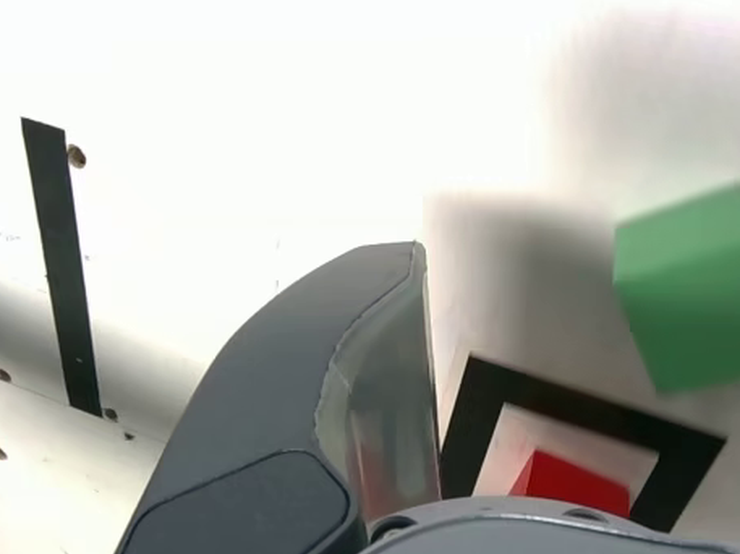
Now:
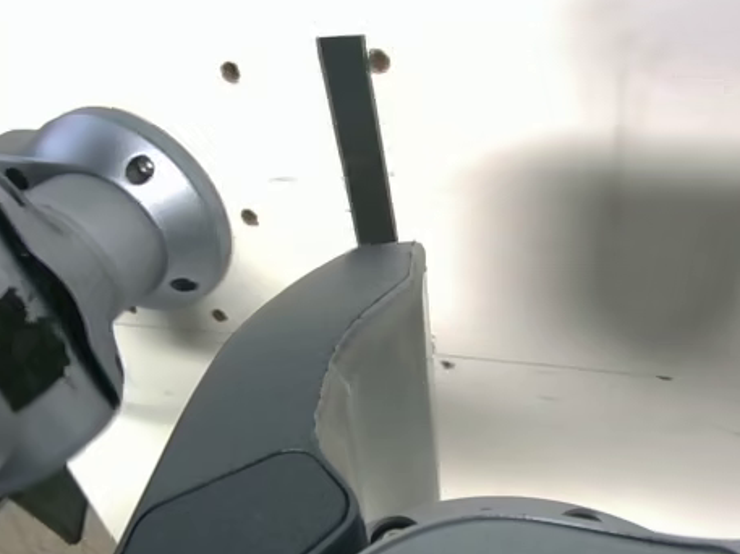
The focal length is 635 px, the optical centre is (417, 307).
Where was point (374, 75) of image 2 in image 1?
[72, 166]
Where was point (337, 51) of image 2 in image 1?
[39, 134]
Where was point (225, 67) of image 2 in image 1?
out of view
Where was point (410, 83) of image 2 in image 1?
[103, 184]
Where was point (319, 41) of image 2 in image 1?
[24, 120]
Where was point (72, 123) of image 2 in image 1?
out of view
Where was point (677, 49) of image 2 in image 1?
[322, 233]
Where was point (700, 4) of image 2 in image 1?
[340, 203]
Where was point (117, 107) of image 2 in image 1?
out of view
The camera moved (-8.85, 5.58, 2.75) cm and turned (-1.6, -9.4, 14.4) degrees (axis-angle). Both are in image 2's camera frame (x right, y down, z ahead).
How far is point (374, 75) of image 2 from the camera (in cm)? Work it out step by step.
In image 1: (72, 166)
Lens distortion: small
With the camera's turn undone = (72, 166) rotated by (1.6, 9.4, -14.4) degrees = (171, 230)
Disparity in x = 171 - 374 = -203 px
Pixels from centre = 171 - 417 = -246 px
Depth = (focal length * move right - pixels from centre * move ahead) / disparity = (635 * (-8.85) - (-246) * 2.75) / (-203) = (-5619.75 - (-676.5)) / (-203) = -4943.25 / (-203) = 24.4 cm
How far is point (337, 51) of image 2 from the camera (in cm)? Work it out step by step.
In image 1: (39, 134)
Lens distortion: small
With the camera's turn undone = (39, 134) rotated by (1.6, 9.4, -14.4) degrees = (136, 210)
Disparity in x = 136 - 337 = -201 px
Pixels from centre = 136 - 417 = -281 px
Depth = (focal length * move right - pixels from centre * move ahead) / disparity = (635 * (-8.85) - (-281) * 2.75) / (-201) = (-5619.75 - (-772.75)) / (-201) = -4847 / (-201) = 24.1 cm
